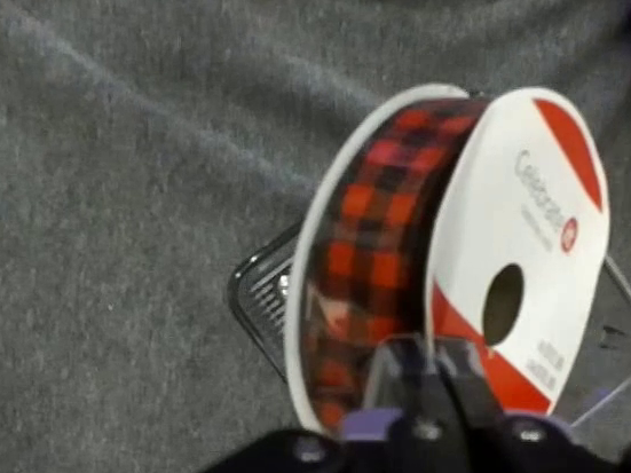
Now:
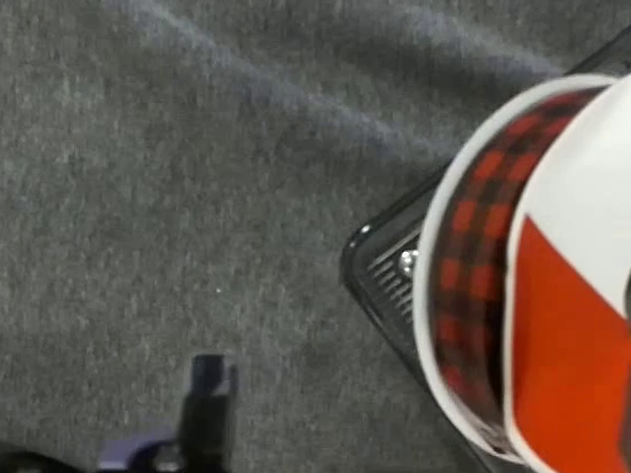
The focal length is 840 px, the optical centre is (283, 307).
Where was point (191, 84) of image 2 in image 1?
[90, 116]
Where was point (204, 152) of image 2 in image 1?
[101, 179]
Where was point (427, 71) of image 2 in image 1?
[305, 116]
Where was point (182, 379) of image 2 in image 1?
[74, 389]
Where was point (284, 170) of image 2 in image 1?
[175, 198]
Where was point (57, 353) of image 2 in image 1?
out of view
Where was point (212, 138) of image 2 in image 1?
[109, 166]
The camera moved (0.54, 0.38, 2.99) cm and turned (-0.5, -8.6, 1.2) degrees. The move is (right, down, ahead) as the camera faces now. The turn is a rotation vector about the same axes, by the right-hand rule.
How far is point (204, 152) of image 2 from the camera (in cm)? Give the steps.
Match in image 1: (101, 179)
Lens distortion: small
Without the rotation = (101, 179) rotated by (0.5, 8.6, -1.2) degrees = (227, 177)
Parallax in y = 177 - 152 = 25 px
Pixels from centre = 177 - 307 = -130 px
Depth = (focal length * move down - pixels from centre * move ahead) / parallax = (840 * 0.38 - (-130) * 2.99) / 25 = (319.2 - (-388.7)) / 25 = 707.9 / 25 = 28.3 cm
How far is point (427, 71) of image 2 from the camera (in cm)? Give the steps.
Match in image 1: (305, 116)
Lens distortion: small
Without the rotation = (305, 116) rotated by (0.5, 8.6, -1.2) degrees = (429, 104)
Parallax in y = 104 - 71 = 33 px
Pixels from centre = 104 - 307 = -203 px
Depth = (focal length * move down - pixels from centre * move ahead) / parallax = (840 * 0.38 - (-203) * 2.99) / 33 = (319.2 - (-606.97)) / 33 = 926.17 / 33 = 28.1 cm
